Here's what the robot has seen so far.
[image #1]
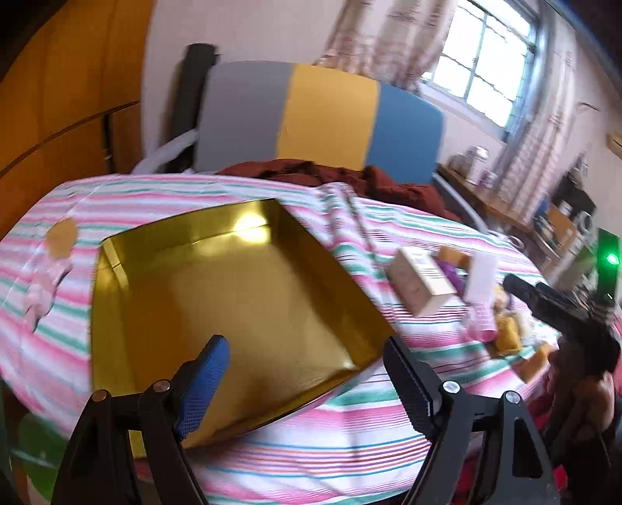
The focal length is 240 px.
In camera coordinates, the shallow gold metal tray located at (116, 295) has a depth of 0.233 metres.
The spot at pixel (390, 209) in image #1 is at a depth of 0.523 metres.
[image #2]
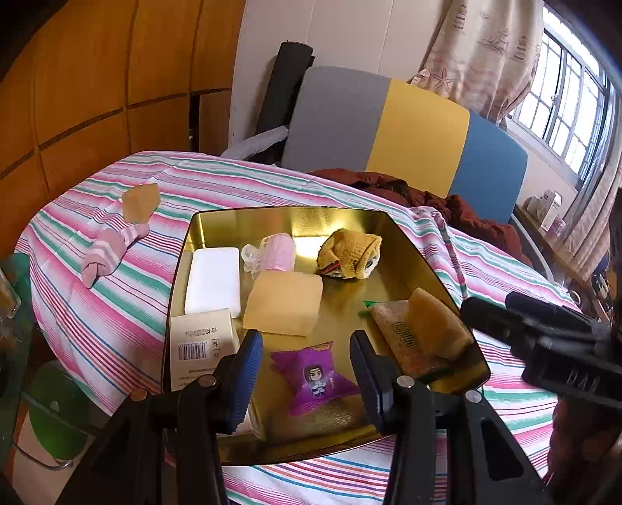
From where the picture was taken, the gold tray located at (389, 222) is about 0.323 metres away.
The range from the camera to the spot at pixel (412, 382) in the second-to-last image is 0.077 metres.
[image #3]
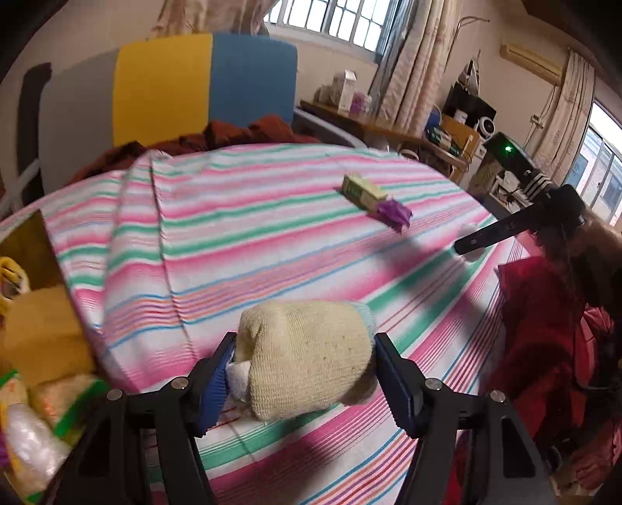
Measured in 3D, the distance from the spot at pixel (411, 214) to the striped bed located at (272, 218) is 0.218 metres.
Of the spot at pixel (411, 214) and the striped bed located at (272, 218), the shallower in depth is the striped bed located at (272, 218).
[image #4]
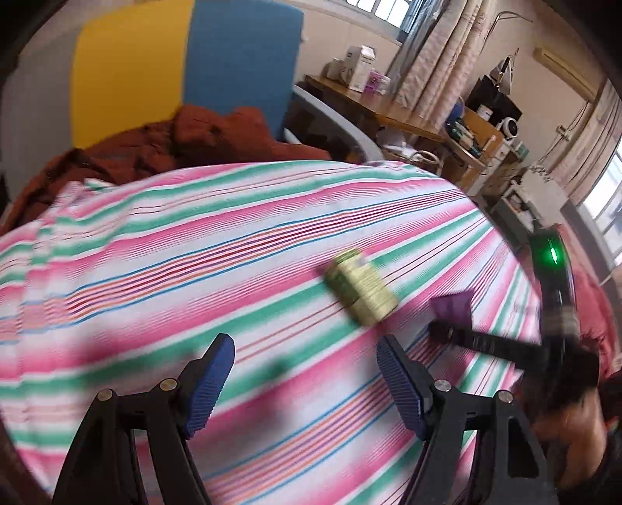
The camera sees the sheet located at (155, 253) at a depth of 0.192 metres.
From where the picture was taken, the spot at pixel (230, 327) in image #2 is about 0.164 metres away.
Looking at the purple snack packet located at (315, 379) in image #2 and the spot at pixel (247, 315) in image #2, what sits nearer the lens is the purple snack packet located at (315, 379) in image #2.
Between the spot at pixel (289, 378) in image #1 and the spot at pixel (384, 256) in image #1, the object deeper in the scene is the spot at pixel (384, 256) in image #1.
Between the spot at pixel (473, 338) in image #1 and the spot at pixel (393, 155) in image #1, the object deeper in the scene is the spot at pixel (393, 155) in image #1.
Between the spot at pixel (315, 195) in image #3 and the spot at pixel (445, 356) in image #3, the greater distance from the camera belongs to the spot at pixel (315, 195) in image #3.
